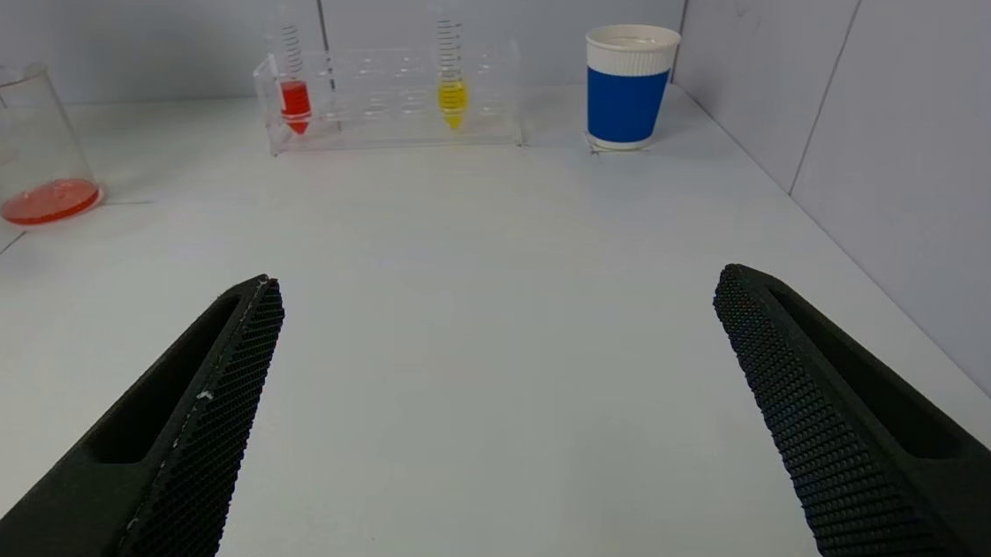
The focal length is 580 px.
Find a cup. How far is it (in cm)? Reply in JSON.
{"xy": [632, 49], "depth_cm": 45.5}
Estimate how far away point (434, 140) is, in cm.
55.0
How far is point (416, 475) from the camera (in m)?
0.255
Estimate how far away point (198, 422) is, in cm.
8.6
